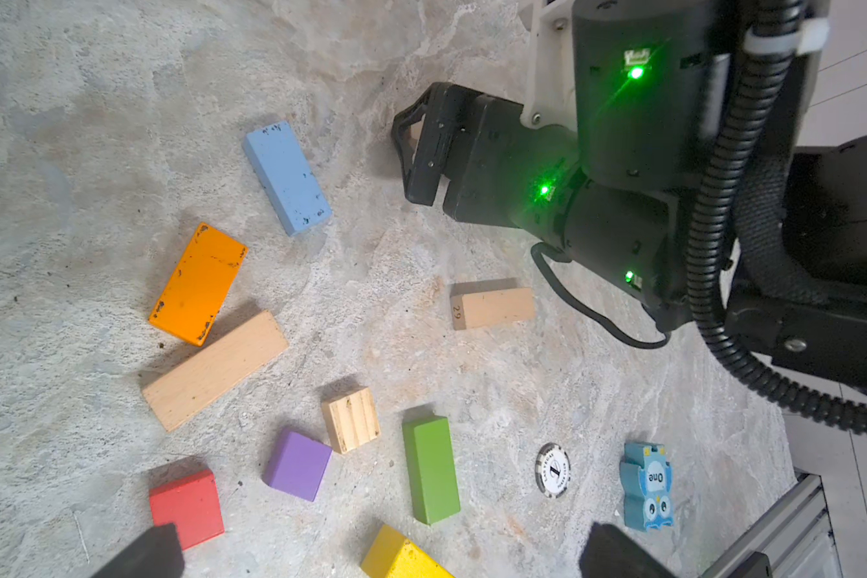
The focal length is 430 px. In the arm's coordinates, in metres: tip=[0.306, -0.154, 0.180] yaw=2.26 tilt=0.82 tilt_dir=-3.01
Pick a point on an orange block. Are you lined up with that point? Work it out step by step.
Orange block: at (207, 268)
Going straight down, the gripper lands at: (222, 455)
Error right in the image ≈ -0.018 m
Error up in the image ≈ 0.093 m
Image right, in the arm's axes = (cos(yaw), sin(yaw)) = (cos(2.26), sin(2.26)) = (-0.636, 0.772)
Image up, in the arm's axes = (-sin(yaw), cos(yaw)) = (-0.772, -0.636)
Move = error right × image right + error up × image up = -0.018 × (-0.636, 0.772) + 0.093 × (-0.772, -0.636) = (-0.060, -0.073) m
Goal = tip + move = (0.306, -0.154) + (-0.060, -0.073) = (0.246, -0.227) m
Length of the move = √((-0.060)² + (-0.073)²) = 0.094 m
Lined up (within 0.02 m)? 0.094 ≥ 0.02, so no
